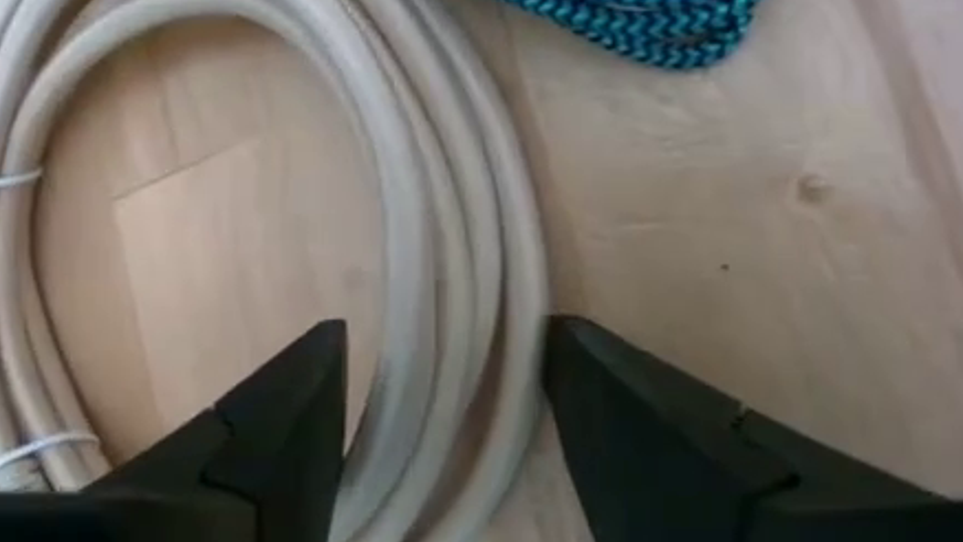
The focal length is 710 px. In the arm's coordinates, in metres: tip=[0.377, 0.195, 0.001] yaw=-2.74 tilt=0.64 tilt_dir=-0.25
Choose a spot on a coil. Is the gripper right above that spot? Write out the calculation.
Coil: pixel (433, 197)
Where the gripper would land: (448, 342)
Offset right in the picture ≈ 0.000 m
Offset up in the picture ≈ 0.022 m
Picture right, in the arm's axes = (cos(yaw), sin(yaw)) = (cos(-2.74), sin(-2.74)) = (-0.920, -0.391)
Picture up, in the arm's axes = (-sin(yaw), cos(yaw)) = (0.391, -0.920)
Move = offset right · picture right + offset up · picture up = 0.000 · (-0.920, -0.391) + 0.022 · (0.391, -0.920) = (0.009, -0.020) m
Target = tip + move = (0.377, 0.195) + (0.009, -0.020) = (0.386, 0.175) m
Distance to move = √(0.009² + (-0.020)²) = 0.022 m
Lined up (within 0.02 m)? 0.022 ≥ 0.02, so no
